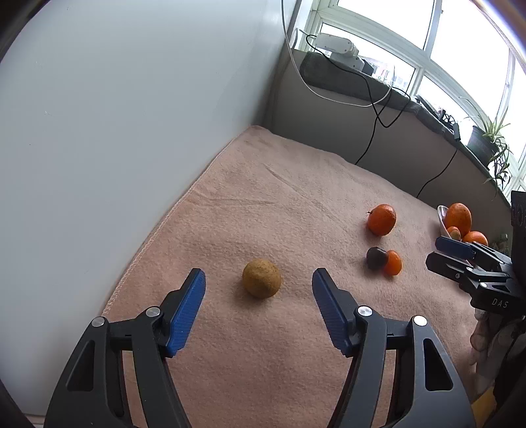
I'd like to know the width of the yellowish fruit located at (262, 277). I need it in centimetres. 2.8 centimeters
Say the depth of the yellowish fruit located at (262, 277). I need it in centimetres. 13.1 centimeters
